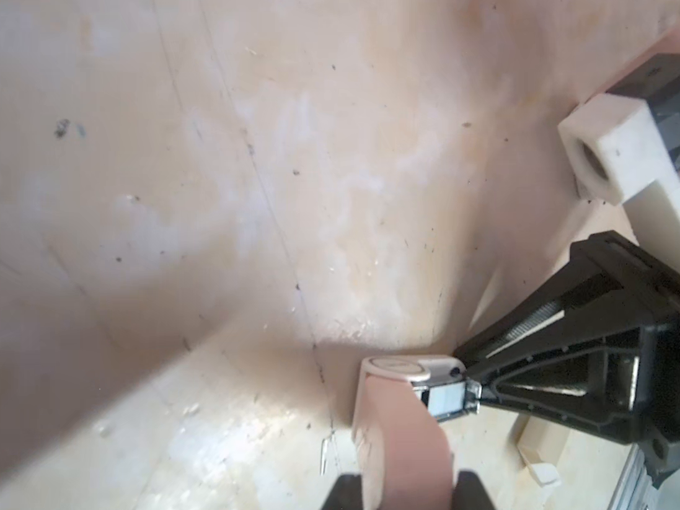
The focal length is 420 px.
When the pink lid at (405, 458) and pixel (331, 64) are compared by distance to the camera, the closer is the pink lid at (405, 458).
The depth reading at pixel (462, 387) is 0.172 m.
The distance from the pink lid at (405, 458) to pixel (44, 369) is 0.084 m.
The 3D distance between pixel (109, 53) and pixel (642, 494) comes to 0.557 m.
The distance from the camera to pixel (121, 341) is 0.115 m.
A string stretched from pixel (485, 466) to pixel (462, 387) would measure 0.078 m.
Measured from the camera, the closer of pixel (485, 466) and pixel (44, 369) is pixel (44, 369).
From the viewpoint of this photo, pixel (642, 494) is 0.401 m away.
